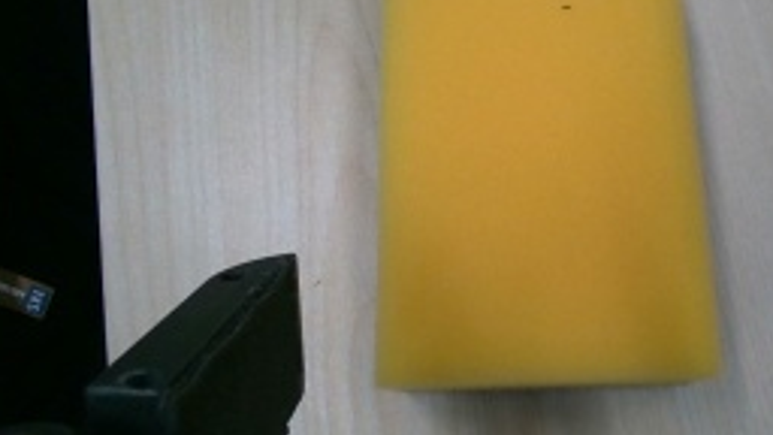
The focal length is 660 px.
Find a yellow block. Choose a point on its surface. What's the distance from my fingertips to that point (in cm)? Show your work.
Where the fingertips would meet: at (537, 279), depth ~ 11.2 cm
Yellow block: at (545, 276), depth ~ 13.3 cm
Ahead = object depth - fingertip depth = 13.3 - 11.2 = 2.1 cm
Right of the fingertips ~ 0.3 cm
Down from the fingertips ~ 0.1 cm
Straight-line distance = sqrt(ahead**2 + right**2 + down**2) = sqrt(2.1**2 + 0.3**2 + 0.1**2) = 2.1 cm
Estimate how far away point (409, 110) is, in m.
0.143
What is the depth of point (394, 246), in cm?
13.6
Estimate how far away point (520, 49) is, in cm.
14.5
